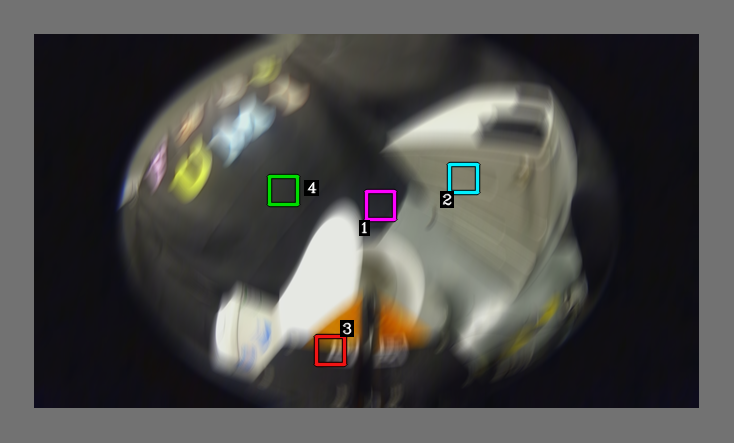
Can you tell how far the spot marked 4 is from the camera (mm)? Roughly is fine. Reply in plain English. From the viewpoint of this photo, the spot marked 4 is 848 millimeters away.
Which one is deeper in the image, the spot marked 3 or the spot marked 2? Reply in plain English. In terms of distance to the camera, between the spot marked 2 and the spot marked 3 the larger belongs to the spot marked 2.
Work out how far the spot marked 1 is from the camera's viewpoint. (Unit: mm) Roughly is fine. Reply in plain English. The camera sees the spot marked 1 at a depth of 1202 millimeters.
